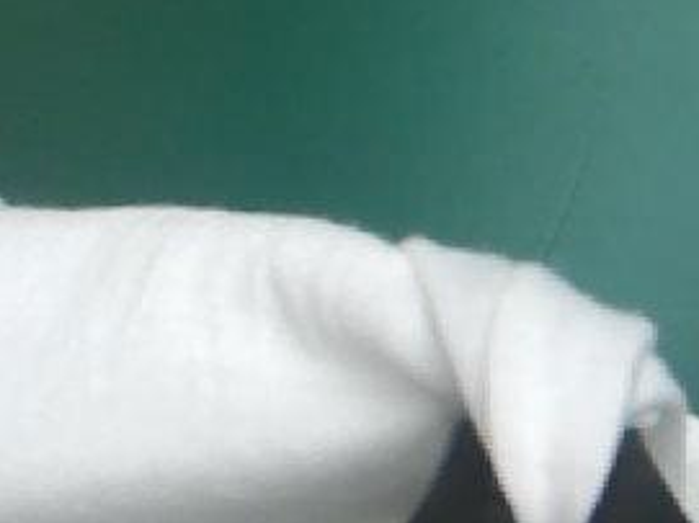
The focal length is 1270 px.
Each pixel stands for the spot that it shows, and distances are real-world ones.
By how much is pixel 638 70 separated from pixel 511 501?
0.434 ft

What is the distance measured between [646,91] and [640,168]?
1.4cm

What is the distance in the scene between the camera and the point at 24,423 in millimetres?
166

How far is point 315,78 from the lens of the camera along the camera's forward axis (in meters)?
0.233

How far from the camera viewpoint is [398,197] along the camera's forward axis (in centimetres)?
22.5

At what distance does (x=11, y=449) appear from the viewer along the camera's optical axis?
0.166 meters

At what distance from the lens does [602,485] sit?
0.103 m

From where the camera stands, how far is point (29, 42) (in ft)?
0.823

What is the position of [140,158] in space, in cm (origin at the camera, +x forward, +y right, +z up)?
(24.0, -3.8, 1.9)

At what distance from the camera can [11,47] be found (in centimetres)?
25.2

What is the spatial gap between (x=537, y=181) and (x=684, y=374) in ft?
0.136

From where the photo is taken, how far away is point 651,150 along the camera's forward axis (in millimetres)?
214

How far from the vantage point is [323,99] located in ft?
0.762

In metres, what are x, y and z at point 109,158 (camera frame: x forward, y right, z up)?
(0.242, -0.043, 0.019)

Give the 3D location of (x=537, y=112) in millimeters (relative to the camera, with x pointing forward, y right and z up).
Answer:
(221, 33, 26)

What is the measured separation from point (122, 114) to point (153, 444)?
0.326ft

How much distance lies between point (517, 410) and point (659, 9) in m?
0.130
